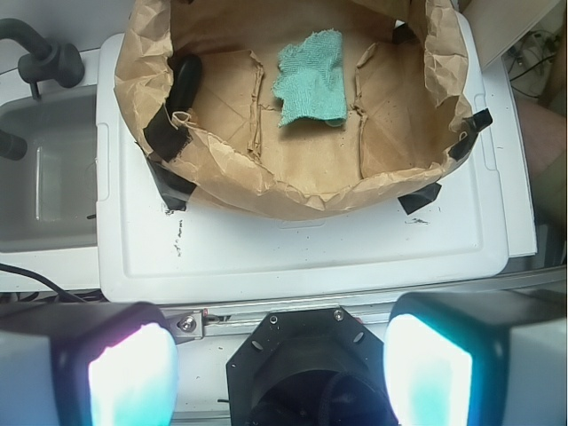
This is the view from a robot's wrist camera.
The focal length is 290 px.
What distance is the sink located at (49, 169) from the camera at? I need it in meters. 0.311
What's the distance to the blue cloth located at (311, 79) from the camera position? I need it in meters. 0.280
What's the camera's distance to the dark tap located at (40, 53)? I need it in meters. 0.267
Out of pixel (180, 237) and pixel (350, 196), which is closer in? pixel (350, 196)
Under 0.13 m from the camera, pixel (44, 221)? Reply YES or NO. NO
